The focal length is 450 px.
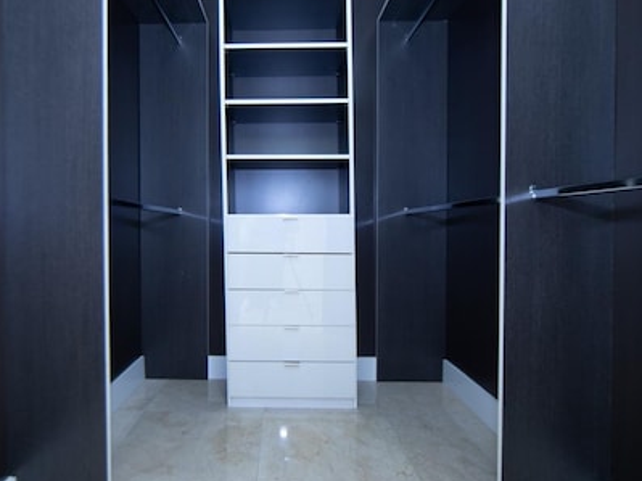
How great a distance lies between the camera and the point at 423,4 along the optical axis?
2450 millimetres

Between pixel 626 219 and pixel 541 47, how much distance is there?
53 centimetres

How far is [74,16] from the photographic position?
1226 millimetres

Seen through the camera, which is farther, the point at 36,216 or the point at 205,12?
the point at 205,12

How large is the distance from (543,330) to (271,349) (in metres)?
1.26

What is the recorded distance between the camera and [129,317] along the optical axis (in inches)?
91.5

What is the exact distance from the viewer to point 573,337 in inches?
52.7

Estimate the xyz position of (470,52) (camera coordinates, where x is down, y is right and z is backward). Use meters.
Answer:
(-0.97, 0.75, -2.40)

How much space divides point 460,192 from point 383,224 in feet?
1.49

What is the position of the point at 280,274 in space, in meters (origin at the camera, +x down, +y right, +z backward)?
(0.17, -0.21, -2.19)

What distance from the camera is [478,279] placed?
2.30 metres

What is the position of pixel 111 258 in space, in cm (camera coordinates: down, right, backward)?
(9, -103, -207)

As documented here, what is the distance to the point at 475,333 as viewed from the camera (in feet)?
7.65

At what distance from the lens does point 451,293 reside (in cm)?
263

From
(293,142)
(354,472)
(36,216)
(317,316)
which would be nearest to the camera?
(36,216)

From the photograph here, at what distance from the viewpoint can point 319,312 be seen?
2212 mm

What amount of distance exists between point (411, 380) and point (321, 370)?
0.73m

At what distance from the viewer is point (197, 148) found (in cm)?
254

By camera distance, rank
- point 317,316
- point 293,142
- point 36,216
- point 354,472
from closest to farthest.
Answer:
point 36,216
point 354,472
point 317,316
point 293,142

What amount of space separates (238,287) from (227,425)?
638 mm

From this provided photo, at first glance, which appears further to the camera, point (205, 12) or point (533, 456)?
point (205, 12)

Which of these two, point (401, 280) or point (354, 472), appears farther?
point (401, 280)

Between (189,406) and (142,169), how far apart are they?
4.48ft
